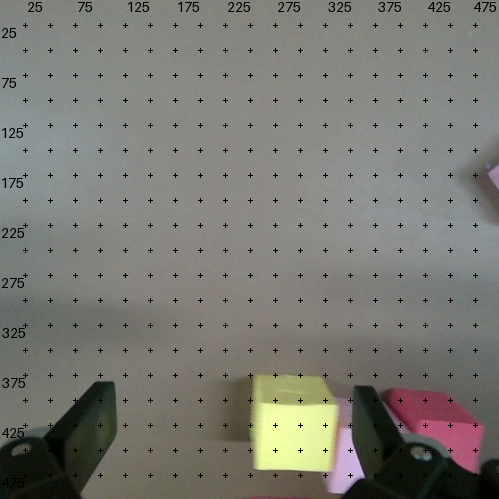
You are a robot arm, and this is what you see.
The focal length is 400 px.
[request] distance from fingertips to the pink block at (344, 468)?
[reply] 0.225 m
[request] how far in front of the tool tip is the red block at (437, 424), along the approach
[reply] 0.168 m
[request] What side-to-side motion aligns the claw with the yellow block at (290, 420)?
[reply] 0.035 m to the right
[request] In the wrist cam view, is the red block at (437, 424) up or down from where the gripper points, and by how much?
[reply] 0.098 m down
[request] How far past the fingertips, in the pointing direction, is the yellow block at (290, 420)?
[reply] 0.156 m
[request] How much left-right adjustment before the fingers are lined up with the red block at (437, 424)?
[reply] 0.161 m to the right
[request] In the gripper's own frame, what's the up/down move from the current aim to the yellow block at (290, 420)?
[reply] 0.087 m down
